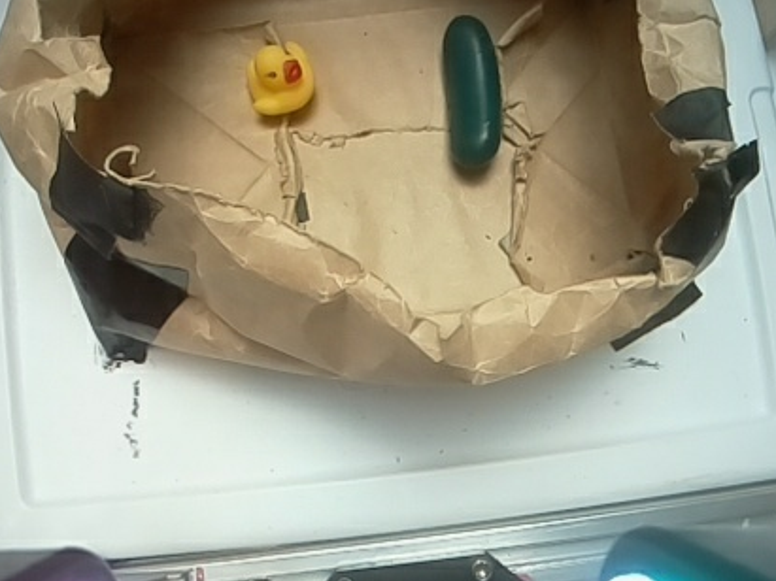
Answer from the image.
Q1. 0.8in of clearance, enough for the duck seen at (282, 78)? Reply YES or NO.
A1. NO

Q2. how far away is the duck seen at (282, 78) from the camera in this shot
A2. about 28.9cm

